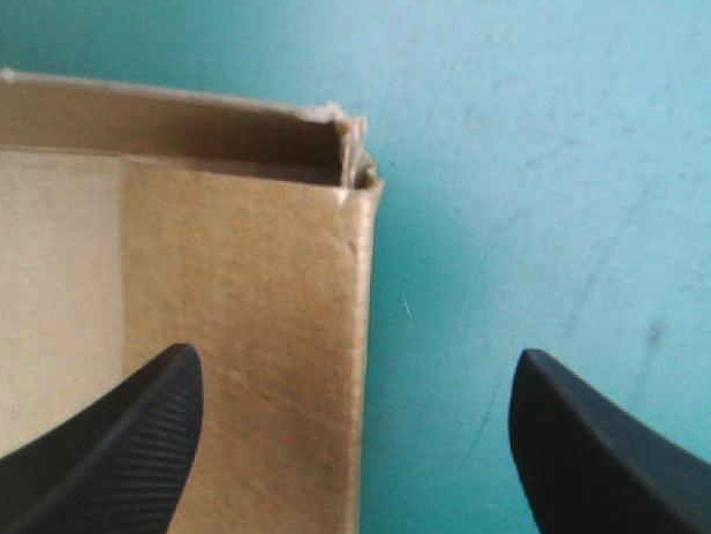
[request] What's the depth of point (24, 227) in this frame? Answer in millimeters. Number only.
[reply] 227
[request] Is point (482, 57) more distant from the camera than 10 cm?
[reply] yes
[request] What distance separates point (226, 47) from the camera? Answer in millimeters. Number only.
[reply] 211
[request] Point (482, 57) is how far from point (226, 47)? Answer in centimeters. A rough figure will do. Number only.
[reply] 10
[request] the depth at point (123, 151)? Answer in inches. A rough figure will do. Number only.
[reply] 8
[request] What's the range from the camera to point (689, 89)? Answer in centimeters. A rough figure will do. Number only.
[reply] 20
